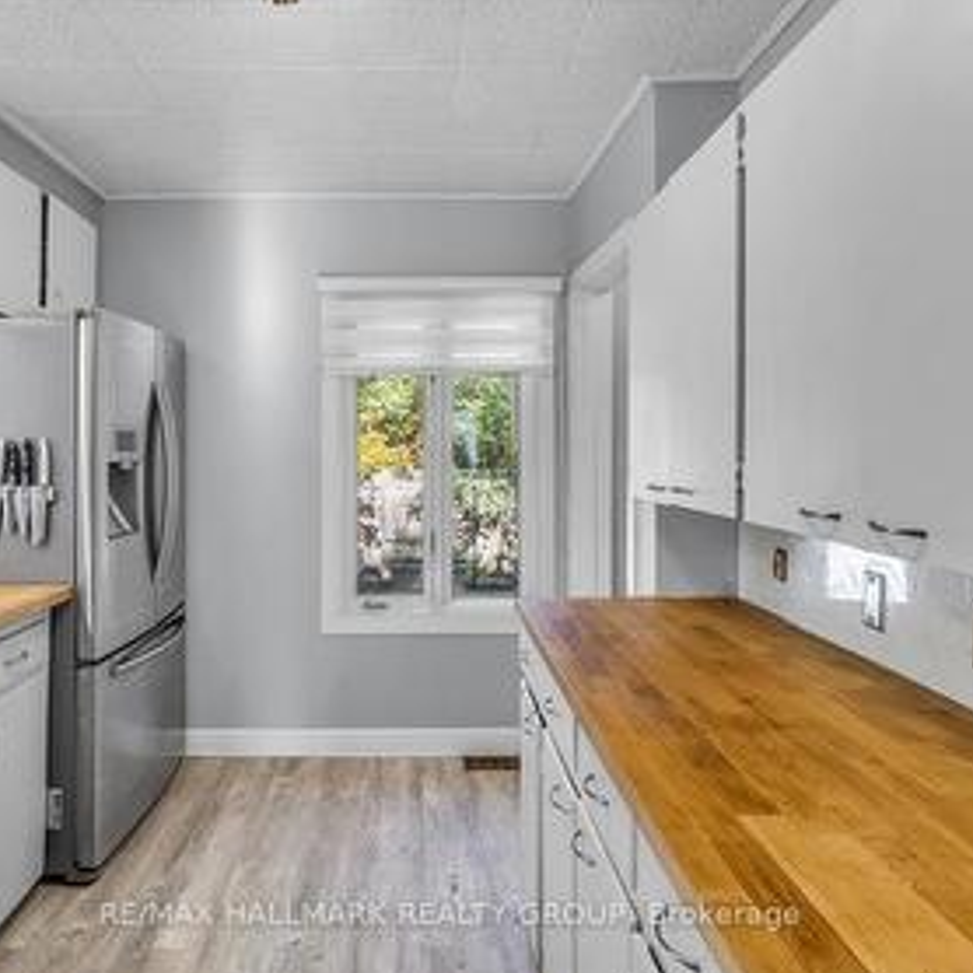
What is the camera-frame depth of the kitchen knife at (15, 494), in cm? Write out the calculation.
Edge pixels: (14, 440), (17, 533)
Real span parallel to the image plane ~ 29.4 cm
Span in the image = sqrt((17 - 14)**2 + (533 - 440)**2) = 93 px
Focal length ~ 960 px
Depth = focal length * real span / span in the image = 960 * 29.4 / 93 = 303.5 cm
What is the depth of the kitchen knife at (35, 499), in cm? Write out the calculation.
Edge pixels: (36, 438), (37, 546)
Real span parallel to the image plane ~ 34.1 cm
Span in the image = sqrt((37 - 36)**2 + (546 - 438)**2) = 108 px
Depth = focal length * real span / span in the image = 960 * 34.1 / 108 = 303.1 cm
